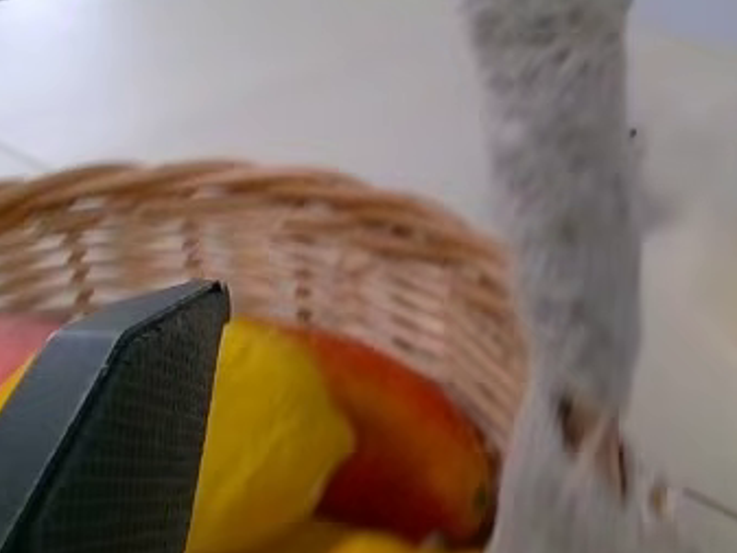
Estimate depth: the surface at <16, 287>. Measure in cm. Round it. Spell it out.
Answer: twenty-five centimetres
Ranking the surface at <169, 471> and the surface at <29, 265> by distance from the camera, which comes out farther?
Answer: the surface at <29, 265>
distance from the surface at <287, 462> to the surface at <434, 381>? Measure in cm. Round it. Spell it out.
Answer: seven centimetres
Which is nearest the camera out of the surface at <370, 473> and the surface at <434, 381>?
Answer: the surface at <370, 473>
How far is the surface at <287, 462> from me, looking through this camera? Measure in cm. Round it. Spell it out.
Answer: nineteen centimetres
